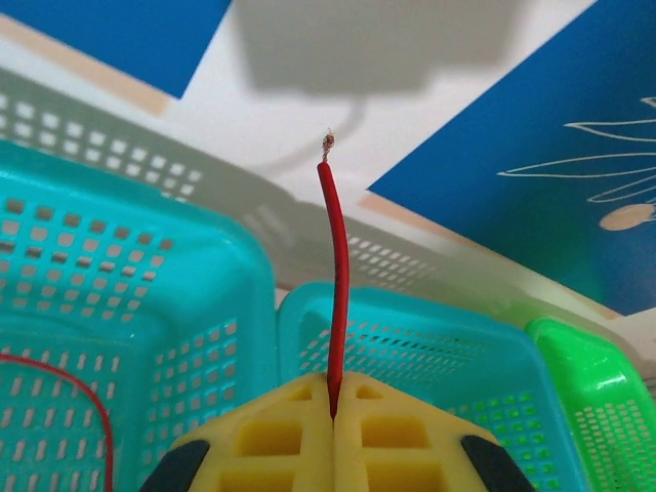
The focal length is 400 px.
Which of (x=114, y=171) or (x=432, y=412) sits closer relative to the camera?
(x=432, y=412)

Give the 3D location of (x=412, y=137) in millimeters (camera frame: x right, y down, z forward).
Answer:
(47, -61, 228)

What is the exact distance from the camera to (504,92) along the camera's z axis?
0.204 meters

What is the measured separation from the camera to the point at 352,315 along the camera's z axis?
0.246 meters

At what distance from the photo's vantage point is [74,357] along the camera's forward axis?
228 millimetres

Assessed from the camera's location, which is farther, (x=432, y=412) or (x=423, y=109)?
(x=423, y=109)

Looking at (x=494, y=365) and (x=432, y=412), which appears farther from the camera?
(x=494, y=365)

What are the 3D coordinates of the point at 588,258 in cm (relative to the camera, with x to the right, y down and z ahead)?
(23.3, 1.2, 35.7)

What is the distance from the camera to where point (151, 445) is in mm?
215

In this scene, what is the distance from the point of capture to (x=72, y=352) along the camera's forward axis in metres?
0.228

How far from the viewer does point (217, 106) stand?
0.668ft

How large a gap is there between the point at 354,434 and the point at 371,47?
0.168 meters

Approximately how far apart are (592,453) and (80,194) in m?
0.609

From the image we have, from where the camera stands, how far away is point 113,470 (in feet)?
0.703

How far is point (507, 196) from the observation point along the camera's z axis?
27.7cm

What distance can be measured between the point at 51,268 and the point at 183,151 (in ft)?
0.297

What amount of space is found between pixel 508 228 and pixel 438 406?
18.3 centimetres

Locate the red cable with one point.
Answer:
(338, 256)
